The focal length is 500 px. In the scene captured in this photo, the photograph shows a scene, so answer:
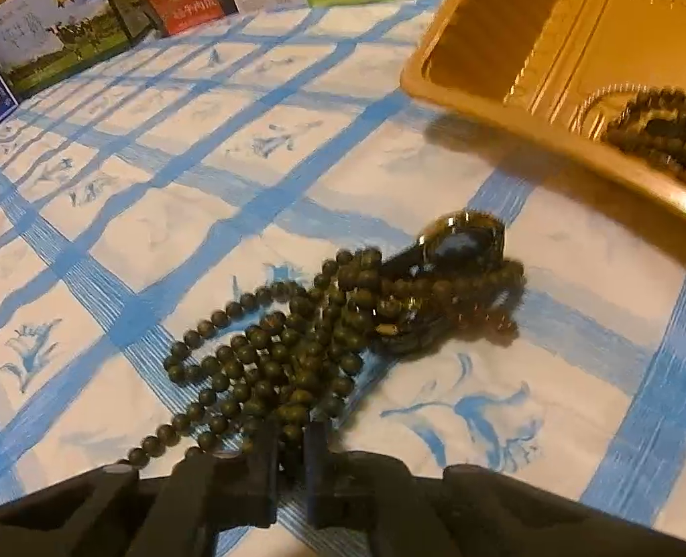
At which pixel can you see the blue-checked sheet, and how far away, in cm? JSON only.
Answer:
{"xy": [104, 220], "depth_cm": 32.7}

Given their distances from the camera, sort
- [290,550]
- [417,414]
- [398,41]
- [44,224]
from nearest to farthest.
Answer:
[290,550] < [417,414] < [44,224] < [398,41]

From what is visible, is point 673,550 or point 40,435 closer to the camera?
point 673,550

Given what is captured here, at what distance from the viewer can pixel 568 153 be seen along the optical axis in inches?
7.92

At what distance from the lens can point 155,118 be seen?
0.44 m

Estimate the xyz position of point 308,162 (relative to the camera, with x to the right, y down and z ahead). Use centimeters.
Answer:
(-2.1, -7.2, 30.6)

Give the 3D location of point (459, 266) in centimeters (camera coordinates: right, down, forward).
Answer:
(4.6, -0.5, 19.2)

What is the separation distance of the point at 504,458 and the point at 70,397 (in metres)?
0.20

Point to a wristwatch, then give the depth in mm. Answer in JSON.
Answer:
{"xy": [461, 243], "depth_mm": 191}

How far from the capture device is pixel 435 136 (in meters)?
0.29

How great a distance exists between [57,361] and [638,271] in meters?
0.29

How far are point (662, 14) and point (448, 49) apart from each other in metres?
0.15

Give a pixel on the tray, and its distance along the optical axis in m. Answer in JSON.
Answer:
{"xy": [643, 19], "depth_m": 0.247}

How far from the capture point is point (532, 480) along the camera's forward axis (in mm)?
145

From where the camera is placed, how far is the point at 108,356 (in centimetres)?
23.2

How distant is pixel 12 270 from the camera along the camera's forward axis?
323 mm

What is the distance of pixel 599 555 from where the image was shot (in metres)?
0.06

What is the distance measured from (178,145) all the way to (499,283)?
0.961ft

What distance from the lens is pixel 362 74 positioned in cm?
38.2

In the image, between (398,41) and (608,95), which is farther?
(398,41)
